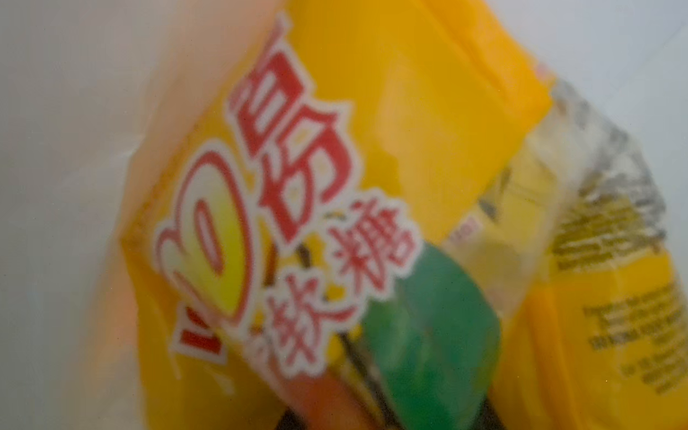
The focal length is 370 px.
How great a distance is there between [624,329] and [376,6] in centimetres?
8.1

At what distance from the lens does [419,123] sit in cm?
5.9

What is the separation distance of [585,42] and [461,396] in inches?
3.11

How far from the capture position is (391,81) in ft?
0.190

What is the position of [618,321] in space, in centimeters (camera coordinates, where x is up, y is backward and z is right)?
(-2.2, -7.7, 6.0)

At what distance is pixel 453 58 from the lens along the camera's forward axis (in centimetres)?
5.9

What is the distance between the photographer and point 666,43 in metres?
0.075

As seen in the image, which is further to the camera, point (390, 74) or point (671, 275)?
point (671, 275)

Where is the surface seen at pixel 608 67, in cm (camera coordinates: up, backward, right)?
(3.3, -8.1, 6.4)

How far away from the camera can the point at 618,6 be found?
0.247 feet

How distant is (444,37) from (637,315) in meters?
0.071

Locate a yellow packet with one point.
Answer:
[355, 194]

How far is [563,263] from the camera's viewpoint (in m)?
0.076

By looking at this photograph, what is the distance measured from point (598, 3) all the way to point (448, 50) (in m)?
0.049

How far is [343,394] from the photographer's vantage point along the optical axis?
6.5 centimetres

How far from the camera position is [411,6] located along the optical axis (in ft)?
0.188
